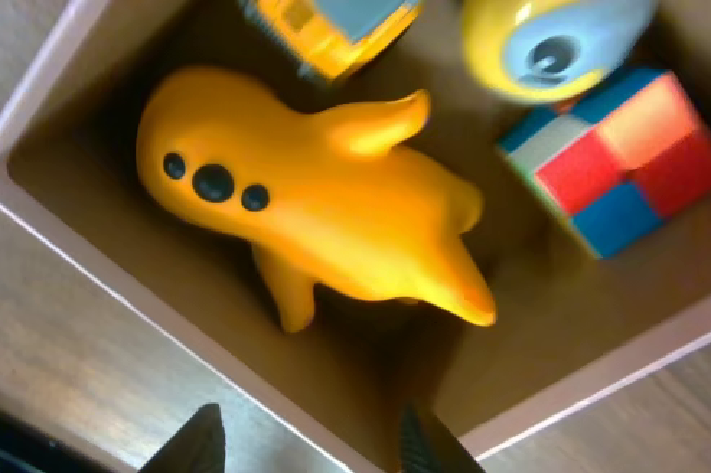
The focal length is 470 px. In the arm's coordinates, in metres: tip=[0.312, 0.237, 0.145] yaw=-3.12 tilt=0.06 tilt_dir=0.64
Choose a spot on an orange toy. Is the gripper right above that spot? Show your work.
Orange toy: at (352, 214)
Going straight down, the gripper lands at: (312, 242)
Gap right in the picture ≈ 0.015 m
Gap up in the picture ≈ 0.011 m
Picture right, in the arm's axes = (cos(yaw), sin(yaw)) = (cos(-3.12), sin(-3.12)) = (-1.000, -0.022)
Picture up, in the arm's axes = (-sin(yaw), cos(yaw)) = (0.022, -1.000)
Move = gap right * picture right + gap up * picture up = 0.015 * (-1.000, -0.022) + 0.011 * (0.022, -1.000) = (-0.015, -0.011) m
New position = tip + move = (0.312, 0.237) + (-0.015, -0.011) = (0.297, 0.226) m
Distance to move = sqrt((-0.015)^2 + (-0.011)^2) = 0.019 m
Lined up (within 0.02 m)? 0.019 < 0.02, so yes
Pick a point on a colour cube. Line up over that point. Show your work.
Colour cube: at (615, 157)
Going straight down, the gripper lands at: (312, 242)
Gap right in the picture ≈ 0.108 m
Gap up in the picture ≈ 0.033 m
Picture right, in the arm's axes = (cos(yaw), sin(yaw)) = (cos(-3.12), sin(-3.12)) = (-1.000, -0.022)
Picture up, in the arm's axes = (-sin(yaw), cos(yaw)) = (0.022, -1.000)
Move = gap right * picture right + gap up * picture up = 0.108 * (-1.000, -0.022) + 0.033 * (0.022, -1.000) = (-0.107, -0.035) m
New position = tip + move = (0.312, 0.237) + (-0.107, -0.035) = (0.205, 0.202) m
Distance to move = sqrt((-0.107)^2 + (-0.035)^2) = 0.113 m
Lined up before the move (within 0.02 m)? 0.113 >= 0.02, so no
